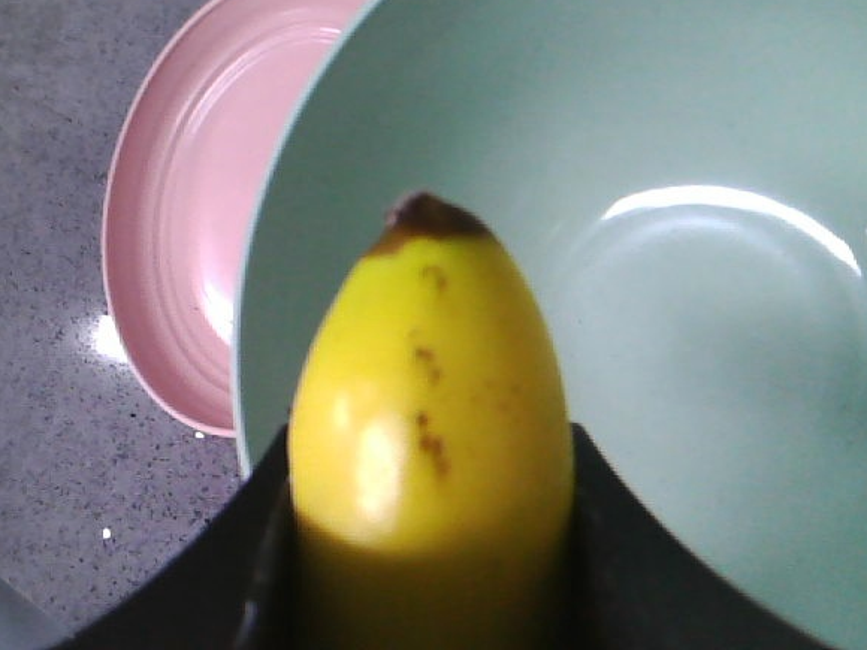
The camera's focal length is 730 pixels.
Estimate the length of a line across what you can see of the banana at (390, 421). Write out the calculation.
Real size ~ 3.4 cm
Edges: (292, 421), (567, 421)
Size in pixels = 567 - 292 = 275 px
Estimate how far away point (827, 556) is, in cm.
19.3
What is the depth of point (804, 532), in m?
0.198
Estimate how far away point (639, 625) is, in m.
0.064
